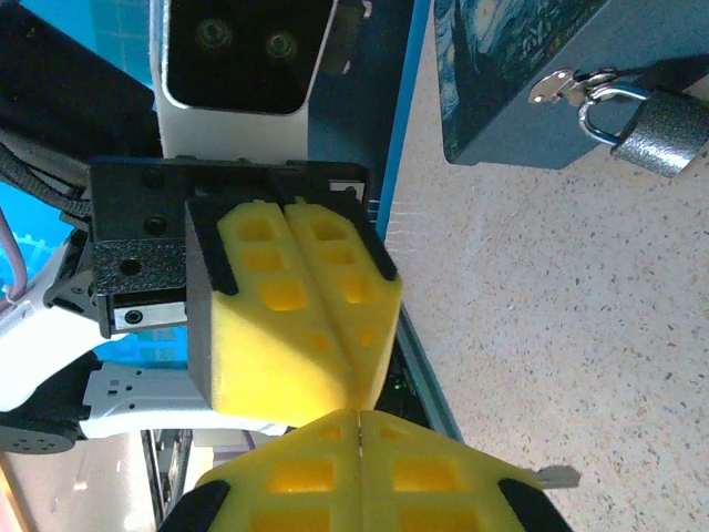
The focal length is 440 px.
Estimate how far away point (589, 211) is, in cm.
24.5
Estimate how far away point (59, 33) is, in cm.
17.8
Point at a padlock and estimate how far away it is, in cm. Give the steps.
Position in the image: (666, 133)
Edge pixels: (629, 161), (656, 90)
Span in pixels = √((656 - 629)² + (161 - 90)²) = 76 px
Actual span ≈ 3.0 cm
Distance from the camera = focal length × actual span / span in pixels = 440 × 3.0 / 76 = 17.4 cm
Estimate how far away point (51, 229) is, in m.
0.583
